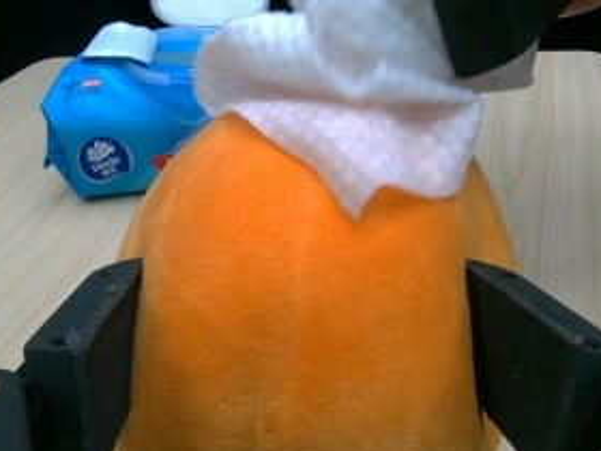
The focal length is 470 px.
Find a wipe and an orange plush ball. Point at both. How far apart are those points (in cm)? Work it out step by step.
Wipe: pixel (331, 71), depth ~ 10.3 cm
Orange plush ball: pixel (305, 413), depth ~ 7.1 cm
Gap in the image plane ~ 6.6 cm
Depth gap = 10.3 - 7.1 = 3.2 cm
Total distance = sqrt(gap in the image plane**2 + depth gap**2) = sqrt(6.6**2 + 3.2**2) = 7.3 cm
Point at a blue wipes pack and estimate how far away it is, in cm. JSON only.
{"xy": [123, 112], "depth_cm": 27.4}
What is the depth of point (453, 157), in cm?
10.9
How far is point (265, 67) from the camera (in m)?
0.107
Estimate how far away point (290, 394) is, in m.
0.072
